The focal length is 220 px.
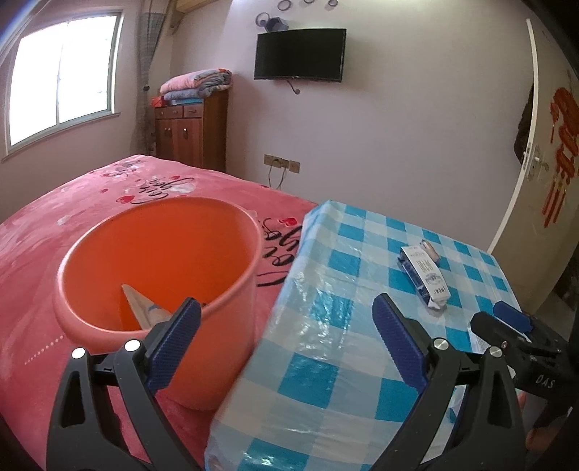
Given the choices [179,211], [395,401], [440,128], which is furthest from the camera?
[440,128]

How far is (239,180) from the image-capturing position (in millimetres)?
919

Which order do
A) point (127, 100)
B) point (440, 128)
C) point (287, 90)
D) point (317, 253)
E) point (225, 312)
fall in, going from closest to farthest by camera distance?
point (225, 312) → point (317, 253) → point (440, 128) → point (287, 90) → point (127, 100)

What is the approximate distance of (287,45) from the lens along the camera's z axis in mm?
1179

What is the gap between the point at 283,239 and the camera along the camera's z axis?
0.618 m

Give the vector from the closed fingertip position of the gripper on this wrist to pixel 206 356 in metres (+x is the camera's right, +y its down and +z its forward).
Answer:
(-0.062, 0.059, 0.016)

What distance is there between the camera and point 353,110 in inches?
51.41

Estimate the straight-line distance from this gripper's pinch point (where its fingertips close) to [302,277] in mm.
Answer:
208

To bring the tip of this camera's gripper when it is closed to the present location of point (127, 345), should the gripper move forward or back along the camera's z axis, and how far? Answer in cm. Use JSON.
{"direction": "back", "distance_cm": 6.9}

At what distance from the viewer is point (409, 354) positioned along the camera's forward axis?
6.9 cm

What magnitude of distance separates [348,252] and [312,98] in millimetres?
1445

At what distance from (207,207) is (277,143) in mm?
1644

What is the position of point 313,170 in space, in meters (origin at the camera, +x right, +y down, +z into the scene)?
(0.215, -0.519, 1.682)

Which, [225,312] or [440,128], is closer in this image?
[225,312]

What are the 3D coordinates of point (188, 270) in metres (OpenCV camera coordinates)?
(-0.139, 0.048, 0.292)

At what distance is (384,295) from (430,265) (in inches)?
12.98

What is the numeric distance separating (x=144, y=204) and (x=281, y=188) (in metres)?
1.714

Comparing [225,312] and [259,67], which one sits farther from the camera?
[259,67]

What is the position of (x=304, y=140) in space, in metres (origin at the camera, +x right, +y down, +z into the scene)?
(0.142, -0.746, 1.602)

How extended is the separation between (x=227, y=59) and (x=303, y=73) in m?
0.880

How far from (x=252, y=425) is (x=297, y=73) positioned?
1.754m

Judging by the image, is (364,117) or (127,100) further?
(127,100)

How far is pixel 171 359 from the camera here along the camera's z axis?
7.4cm

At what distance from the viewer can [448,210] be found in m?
1.270

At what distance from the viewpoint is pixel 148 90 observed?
1.777 m

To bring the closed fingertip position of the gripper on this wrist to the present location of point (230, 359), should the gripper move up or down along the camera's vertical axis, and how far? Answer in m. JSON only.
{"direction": "down", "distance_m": 0.078}

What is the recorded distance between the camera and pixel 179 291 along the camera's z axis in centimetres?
29.5
